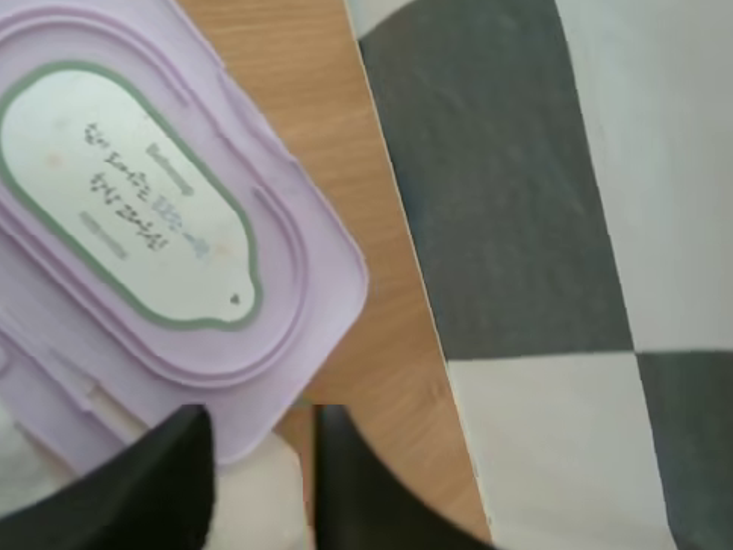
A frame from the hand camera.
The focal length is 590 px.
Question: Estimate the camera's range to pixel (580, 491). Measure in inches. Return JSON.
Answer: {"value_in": 9.6}

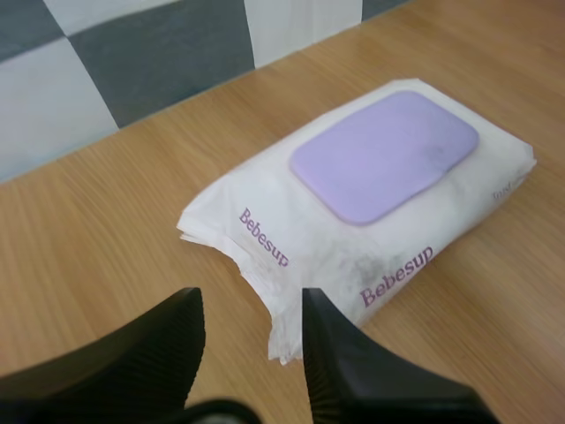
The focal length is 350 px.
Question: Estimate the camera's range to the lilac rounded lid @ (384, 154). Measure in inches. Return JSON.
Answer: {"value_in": 7.9}

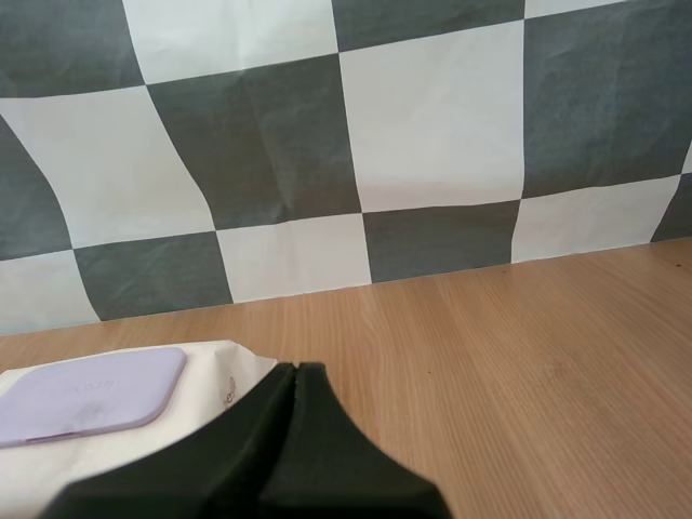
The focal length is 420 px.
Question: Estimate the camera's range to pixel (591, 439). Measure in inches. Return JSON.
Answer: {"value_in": 10.2}

